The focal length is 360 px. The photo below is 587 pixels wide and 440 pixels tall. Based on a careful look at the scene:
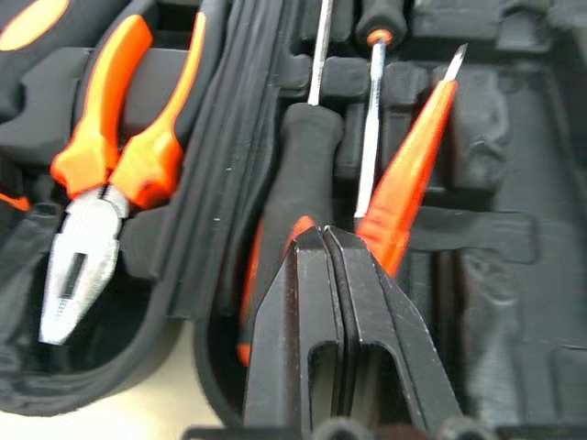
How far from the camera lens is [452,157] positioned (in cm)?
12.5

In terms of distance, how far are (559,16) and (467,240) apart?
105 millimetres

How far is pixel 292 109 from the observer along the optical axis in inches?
5.18

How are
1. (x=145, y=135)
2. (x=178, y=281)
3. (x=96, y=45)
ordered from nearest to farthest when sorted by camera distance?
(x=178, y=281) < (x=145, y=135) < (x=96, y=45)

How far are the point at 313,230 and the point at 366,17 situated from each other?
108 mm

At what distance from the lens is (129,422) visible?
0.385 ft

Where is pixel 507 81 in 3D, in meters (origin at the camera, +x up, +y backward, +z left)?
(0.060, -0.153, -0.091)

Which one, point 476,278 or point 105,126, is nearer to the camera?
point 476,278

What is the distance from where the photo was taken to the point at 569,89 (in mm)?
140

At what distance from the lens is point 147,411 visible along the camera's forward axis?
118 mm

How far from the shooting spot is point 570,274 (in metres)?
0.12

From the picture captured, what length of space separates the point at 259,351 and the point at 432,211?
0.314 ft

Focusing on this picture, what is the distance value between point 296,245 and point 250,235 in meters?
0.04

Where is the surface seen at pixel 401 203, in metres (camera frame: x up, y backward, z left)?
(0.006, -0.109, -0.032)

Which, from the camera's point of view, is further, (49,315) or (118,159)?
(118,159)

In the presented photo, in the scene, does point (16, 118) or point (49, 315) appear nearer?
point (49, 315)

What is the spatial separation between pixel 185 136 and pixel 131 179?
0.97 inches

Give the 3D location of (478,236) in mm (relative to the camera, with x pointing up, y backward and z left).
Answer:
(-5, -127, -65)

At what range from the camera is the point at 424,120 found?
0.392 ft

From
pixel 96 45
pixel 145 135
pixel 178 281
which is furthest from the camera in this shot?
pixel 96 45

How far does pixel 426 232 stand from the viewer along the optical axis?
12.8cm

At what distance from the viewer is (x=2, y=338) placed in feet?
0.35

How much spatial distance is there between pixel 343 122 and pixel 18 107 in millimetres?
129
